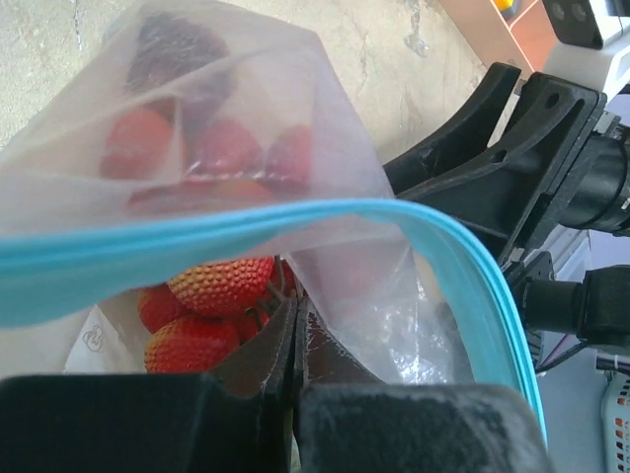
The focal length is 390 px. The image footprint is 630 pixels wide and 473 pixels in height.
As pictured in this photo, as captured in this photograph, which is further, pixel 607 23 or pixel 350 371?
pixel 607 23

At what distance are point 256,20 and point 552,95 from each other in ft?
0.593

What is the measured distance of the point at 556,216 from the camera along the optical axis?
20.0 cm

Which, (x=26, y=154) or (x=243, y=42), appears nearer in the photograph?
(x=26, y=154)

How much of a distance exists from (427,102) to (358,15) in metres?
0.107

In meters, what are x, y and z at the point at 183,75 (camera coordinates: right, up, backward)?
(-0.072, 0.088, -0.209)

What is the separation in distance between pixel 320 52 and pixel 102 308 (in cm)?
22.0

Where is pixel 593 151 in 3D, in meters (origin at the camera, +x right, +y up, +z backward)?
(0.136, 0.041, -0.183)

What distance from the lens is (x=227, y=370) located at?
0.079m

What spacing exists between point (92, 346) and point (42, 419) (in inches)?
7.12

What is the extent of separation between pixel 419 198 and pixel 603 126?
0.296ft

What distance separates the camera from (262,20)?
0.822 feet

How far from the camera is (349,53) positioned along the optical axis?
30.3cm

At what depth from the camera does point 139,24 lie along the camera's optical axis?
202 millimetres

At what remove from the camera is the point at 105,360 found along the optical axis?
0.188 m

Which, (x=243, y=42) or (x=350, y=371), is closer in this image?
(x=350, y=371)

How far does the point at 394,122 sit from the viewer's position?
1.109ft

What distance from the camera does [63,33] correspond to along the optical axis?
7.13 inches

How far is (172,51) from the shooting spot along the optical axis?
21.2 centimetres

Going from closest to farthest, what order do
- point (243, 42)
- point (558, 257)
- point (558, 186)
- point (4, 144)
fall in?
1. point (4, 144)
2. point (558, 186)
3. point (243, 42)
4. point (558, 257)

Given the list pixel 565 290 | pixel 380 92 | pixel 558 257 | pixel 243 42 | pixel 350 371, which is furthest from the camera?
pixel 558 257

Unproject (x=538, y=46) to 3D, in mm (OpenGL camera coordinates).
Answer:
(268, 227, -453)

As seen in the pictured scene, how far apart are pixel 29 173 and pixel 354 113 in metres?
0.218
